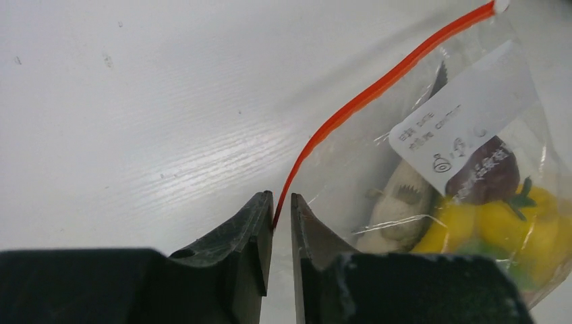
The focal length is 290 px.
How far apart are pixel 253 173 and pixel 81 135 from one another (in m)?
0.158

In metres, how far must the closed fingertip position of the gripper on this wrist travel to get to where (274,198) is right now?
0.127

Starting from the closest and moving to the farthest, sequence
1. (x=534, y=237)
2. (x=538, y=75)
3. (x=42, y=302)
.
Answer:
(x=42, y=302), (x=534, y=237), (x=538, y=75)

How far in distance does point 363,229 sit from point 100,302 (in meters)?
0.266

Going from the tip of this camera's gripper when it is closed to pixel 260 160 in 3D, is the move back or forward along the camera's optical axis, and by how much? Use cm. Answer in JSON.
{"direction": "forward", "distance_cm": 12.6}

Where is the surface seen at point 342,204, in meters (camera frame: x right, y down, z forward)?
(0.050, 0.037, 0.277)

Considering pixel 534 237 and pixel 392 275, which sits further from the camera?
pixel 534 237

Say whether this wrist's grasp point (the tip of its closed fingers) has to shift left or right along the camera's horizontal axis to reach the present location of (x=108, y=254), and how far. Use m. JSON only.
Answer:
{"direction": "left", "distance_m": 0.016}

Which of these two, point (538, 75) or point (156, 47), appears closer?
point (156, 47)

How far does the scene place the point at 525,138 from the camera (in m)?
0.297

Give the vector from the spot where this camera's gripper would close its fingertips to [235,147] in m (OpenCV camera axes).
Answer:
(-0.047, -0.033, 0.124)

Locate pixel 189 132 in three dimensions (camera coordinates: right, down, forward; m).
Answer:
(-0.093, -0.030, 0.270)

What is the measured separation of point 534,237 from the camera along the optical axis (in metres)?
0.248

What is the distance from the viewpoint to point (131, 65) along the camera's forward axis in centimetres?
26.8

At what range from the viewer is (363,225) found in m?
0.276

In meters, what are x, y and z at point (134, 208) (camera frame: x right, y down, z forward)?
(-0.141, 0.039, 0.263)

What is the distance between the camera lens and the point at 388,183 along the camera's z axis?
278mm

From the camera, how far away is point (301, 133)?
0.919 ft

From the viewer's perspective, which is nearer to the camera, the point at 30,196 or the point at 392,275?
the point at 392,275

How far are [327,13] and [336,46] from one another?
0.111ft

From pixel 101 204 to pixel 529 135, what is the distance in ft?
1.386

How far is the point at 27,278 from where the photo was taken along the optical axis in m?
0.032

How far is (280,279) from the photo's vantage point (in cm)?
27.3

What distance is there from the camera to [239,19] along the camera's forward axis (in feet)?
0.916

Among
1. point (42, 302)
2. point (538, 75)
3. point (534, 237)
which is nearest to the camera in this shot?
point (42, 302)

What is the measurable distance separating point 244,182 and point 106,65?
0.543 feet

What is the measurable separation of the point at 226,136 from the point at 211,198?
0.194 ft
